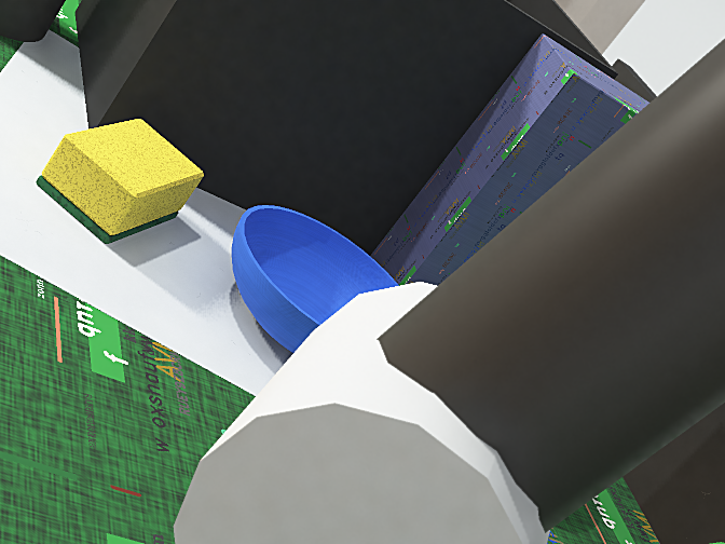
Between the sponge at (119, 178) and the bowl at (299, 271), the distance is six inches.
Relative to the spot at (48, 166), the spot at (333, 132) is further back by five inches.
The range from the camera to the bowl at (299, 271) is thirty-two inches.
